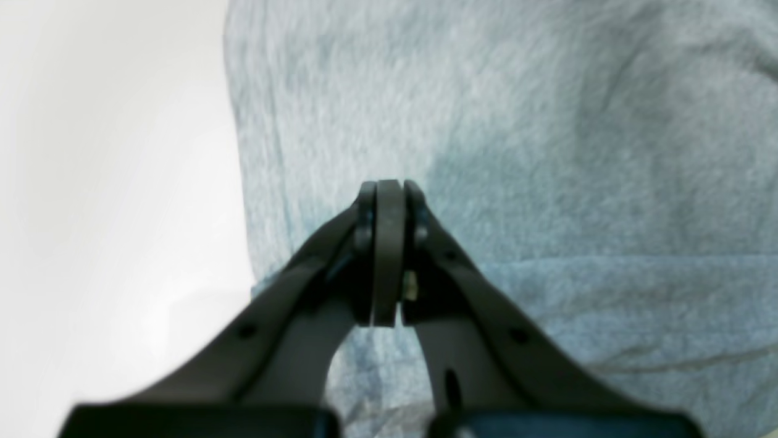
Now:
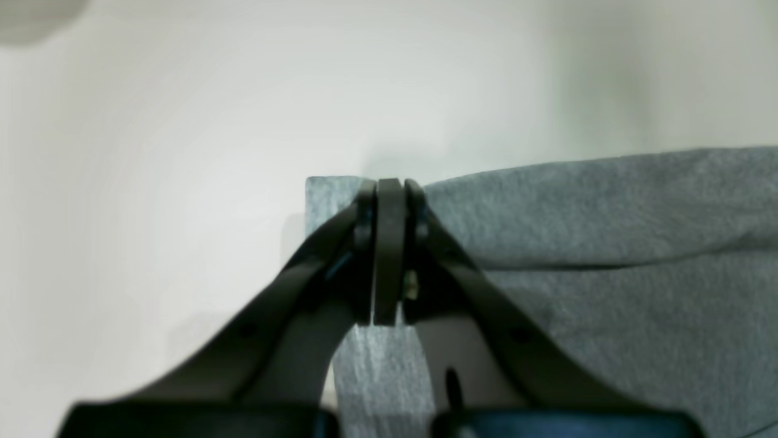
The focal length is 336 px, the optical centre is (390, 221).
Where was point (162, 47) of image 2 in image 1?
out of view
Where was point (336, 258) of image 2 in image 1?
on the gripper
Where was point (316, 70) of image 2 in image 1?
out of view
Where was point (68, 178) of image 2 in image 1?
out of view
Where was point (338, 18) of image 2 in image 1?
out of view
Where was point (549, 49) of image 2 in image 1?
out of view
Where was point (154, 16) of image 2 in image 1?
out of view
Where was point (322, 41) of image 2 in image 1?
out of view
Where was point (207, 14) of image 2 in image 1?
out of view
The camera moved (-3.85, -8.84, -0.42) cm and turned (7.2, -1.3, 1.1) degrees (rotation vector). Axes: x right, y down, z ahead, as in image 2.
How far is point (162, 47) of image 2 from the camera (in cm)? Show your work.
In image 1: out of view, so can't triangulate
Depth by eye ≈ 21.7 cm
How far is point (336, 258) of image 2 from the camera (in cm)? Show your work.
In image 1: it moves with the camera, so can't triangulate
Depth by eye ≈ 8.5 cm
